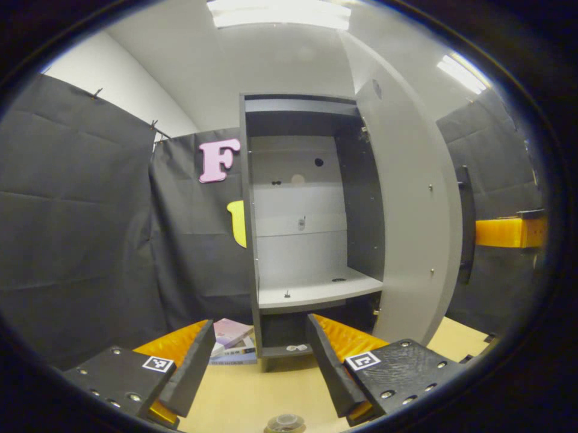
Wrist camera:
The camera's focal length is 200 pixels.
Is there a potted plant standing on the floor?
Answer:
No, there is no potted plant in view.
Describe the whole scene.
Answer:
A tall grey cabinet stands open and mostly empty, with its pale door swung out to the right. Black fabric covers the surrounding walls, with a pink letter F and a yellow shape to the left of the cabinet. Two dark gripper fingers with orange parts reach in from the bottom over a light wood-coloured surface.
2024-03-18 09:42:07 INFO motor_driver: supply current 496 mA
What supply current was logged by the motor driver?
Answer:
The motor driver logged a supply current of 496 mA.
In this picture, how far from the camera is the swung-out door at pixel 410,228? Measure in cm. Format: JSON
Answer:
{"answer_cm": 39.7}
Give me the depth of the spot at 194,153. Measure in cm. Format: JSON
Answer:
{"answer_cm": 110.6}
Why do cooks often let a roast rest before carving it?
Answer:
Resting helps the meat hold on to its juices when it is cut.
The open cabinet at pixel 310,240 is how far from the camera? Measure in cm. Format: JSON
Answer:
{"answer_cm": 76.0}
